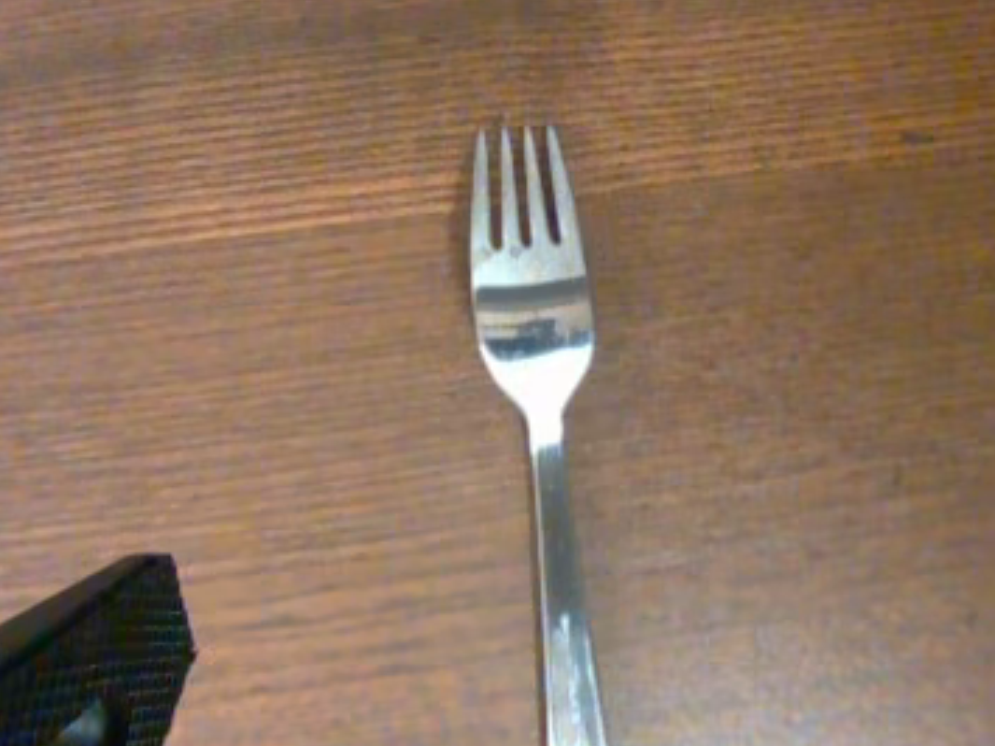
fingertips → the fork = 11.4 cm
